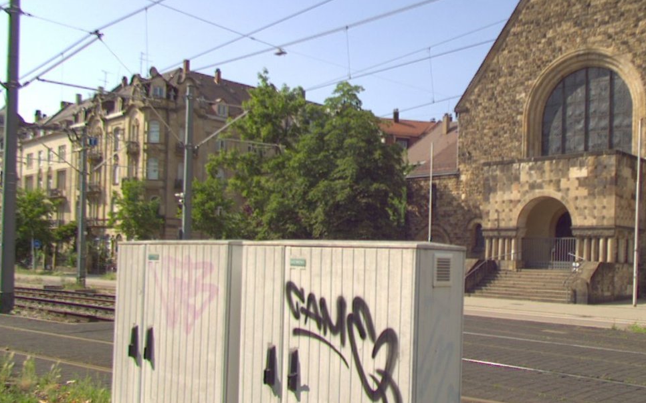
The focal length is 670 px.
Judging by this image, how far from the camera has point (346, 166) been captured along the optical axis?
3965 cm

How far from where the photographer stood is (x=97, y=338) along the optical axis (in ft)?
37.5

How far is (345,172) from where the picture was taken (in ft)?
126

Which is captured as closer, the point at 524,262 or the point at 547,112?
the point at 524,262

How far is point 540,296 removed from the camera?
96.1 ft

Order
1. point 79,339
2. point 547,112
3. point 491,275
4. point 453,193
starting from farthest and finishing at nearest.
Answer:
point 453,193
point 547,112
point 491,275
point 79,339

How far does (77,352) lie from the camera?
9.70 metres

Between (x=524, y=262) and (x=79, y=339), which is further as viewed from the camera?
(x=524, y=262)

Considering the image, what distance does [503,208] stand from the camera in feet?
111

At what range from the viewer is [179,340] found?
11298 mm

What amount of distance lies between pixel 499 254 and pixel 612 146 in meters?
8.22

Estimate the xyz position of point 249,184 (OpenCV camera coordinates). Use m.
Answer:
(-4.70, -1.00, 44.29)

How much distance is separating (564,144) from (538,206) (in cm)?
382

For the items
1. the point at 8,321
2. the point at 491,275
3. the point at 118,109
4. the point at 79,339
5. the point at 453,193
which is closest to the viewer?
the point at 79,339

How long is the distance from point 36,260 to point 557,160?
52.6 metres

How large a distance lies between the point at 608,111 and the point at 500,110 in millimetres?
6389

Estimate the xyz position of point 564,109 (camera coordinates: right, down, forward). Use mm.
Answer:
(13440, -4970, 36329)

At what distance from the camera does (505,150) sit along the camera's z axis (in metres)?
38.1

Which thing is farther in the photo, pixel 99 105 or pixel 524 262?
pixel 99 105

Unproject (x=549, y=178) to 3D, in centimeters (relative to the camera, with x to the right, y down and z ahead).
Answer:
(1112, -114, 3191)

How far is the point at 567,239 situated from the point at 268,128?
2004 centimetres

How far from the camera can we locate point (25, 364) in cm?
848

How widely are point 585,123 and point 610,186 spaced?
6.84 metres
